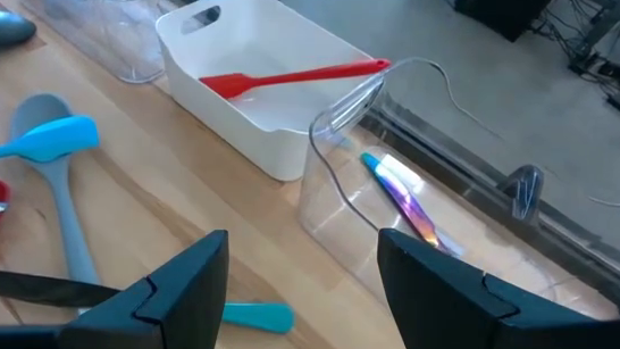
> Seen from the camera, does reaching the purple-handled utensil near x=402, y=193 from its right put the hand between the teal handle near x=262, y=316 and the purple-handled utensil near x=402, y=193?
No
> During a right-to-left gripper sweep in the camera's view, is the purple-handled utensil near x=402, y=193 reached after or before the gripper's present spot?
Before
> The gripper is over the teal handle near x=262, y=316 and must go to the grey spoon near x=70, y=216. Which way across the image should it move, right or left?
Left
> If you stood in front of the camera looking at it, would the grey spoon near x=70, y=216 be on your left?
No
